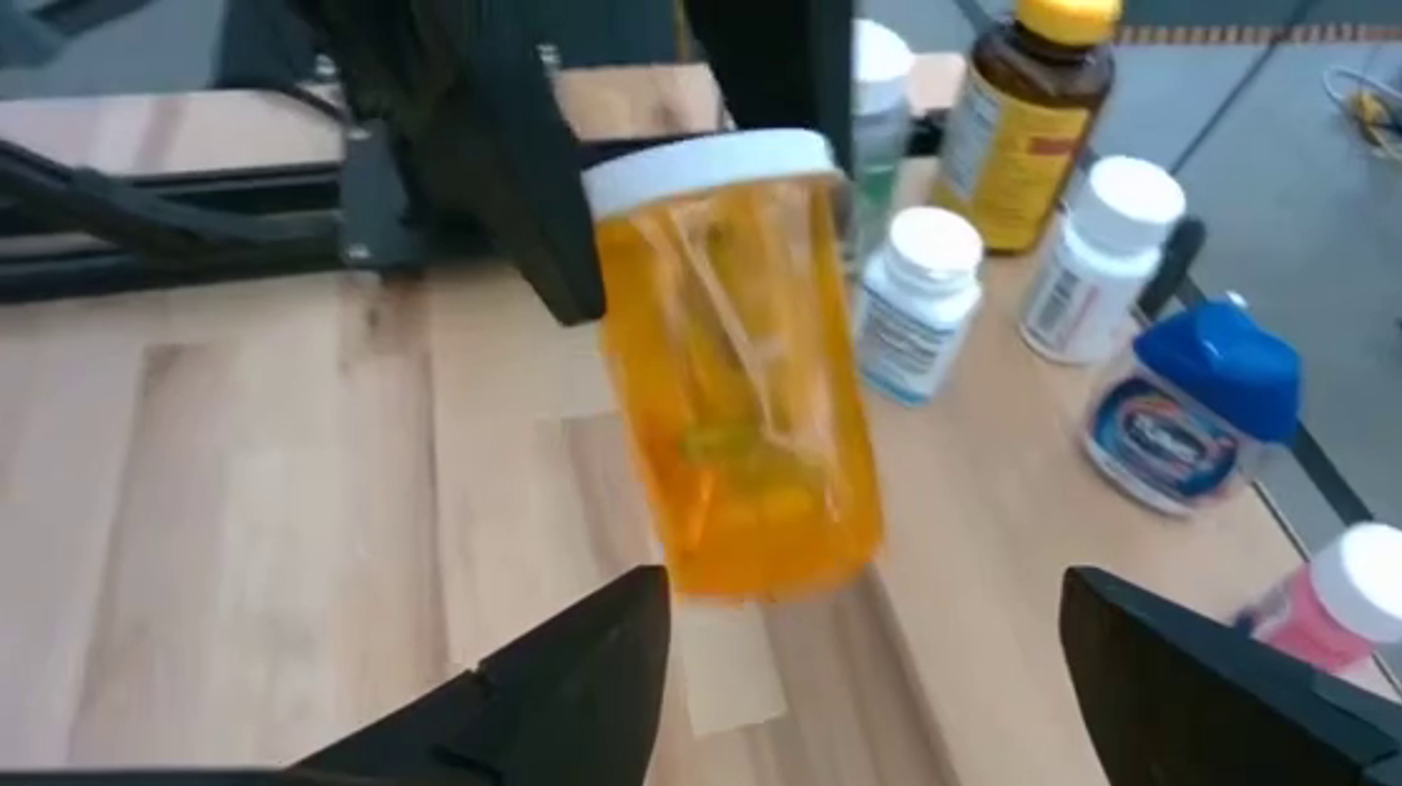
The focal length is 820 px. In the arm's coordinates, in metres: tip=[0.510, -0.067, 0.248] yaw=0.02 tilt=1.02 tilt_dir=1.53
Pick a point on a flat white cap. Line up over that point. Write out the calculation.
Flat white cap: at (714, 169)
Where the gripper would land: below the image
Error right in the image ≈ -0.025 m
Error up in the image ≈ 0.052 m
Image right, in the arm's axes = (cos(yaw), sin(yaw)) = (cos(0.02), sin(0.02)) = (1.000, 0.020)
Image up, in the arm's axes = (-sin(yaw), cos(yaw)) = (-0.020, 1.000)
Move = error right · image right + error up · image up = -0.025 · (1.000, 0.020) + 0.052 · (-0.020, 1.000) = (-0.026, 0.051) m
Target = tip + move = (0.510, -0.067) + (-0.026, 0.051) = (0.484, -0.016) m
Length of the move = √((-0.026)² + 0.051²) = 0.057 m
Lined up already (within 0.02 m)? 0.057 ≥ 0.02, so no
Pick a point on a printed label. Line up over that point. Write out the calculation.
Printed label: at (1172, 448)
Where the gripper would land: below the image
Error right in the image ≈ 0.165 m
Error up in the image ≈ 0.162 m
Image right, in the arm's axes = (cos(yaw), sin(yaw)) = (cos(0.02), sin(0.02)) = (1.000, 0.020)
Image up, in the arm's axes = (-sin(yaw), cos(yaw)) = (-0.020, 1.000)
Move = error right · image right + error up · image up = 0.165 · (1.000, 0.020) + 0.162 · (-0.020, 1.000) = (0.162, 0.165) m
Target = tip + move = (0.510, -0.067) + (0.162, 0.165) = (0.672, 0.098) m
Length of the move = √(0.162² + 0.165²) = 0.231 m
Lined up already (within 0.02 m)? 0.231 ≥ 0.02, so no
